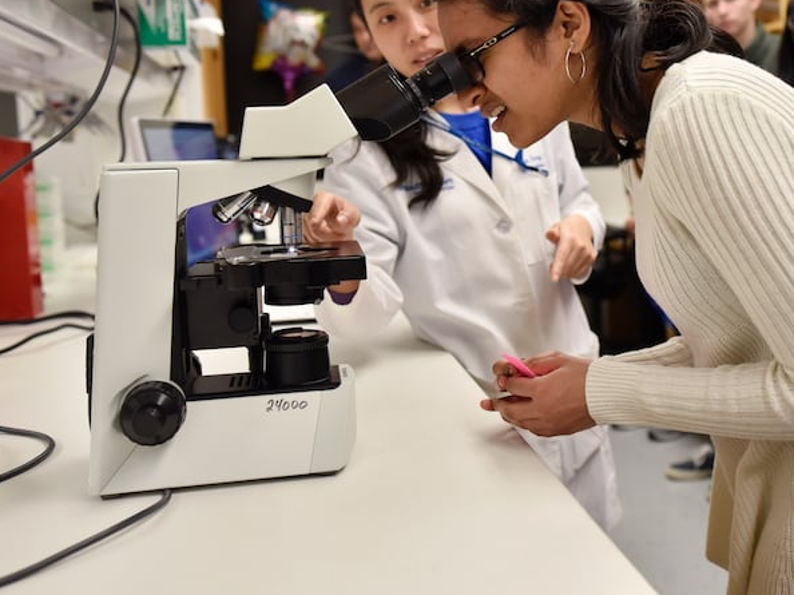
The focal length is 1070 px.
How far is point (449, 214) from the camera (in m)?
1.76
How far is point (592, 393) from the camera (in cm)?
124.2
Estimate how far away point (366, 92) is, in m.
1.26
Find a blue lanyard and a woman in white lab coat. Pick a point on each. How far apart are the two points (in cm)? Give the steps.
Blue lanyard: at (487, 149), depth ~ 180.7 cm
Woman in white lab coat: at (461, 218), depth ~ 176.3 cm
Gap in the image plane ~ 12.3 cm
Depth gap = 180.7 - 176.3 = 4.4 cm
Distance = sqrt(gap in the image plane**2 + depth gap**2) = sqrt(12.3**2 + 4.4**2) = 13.1 cm
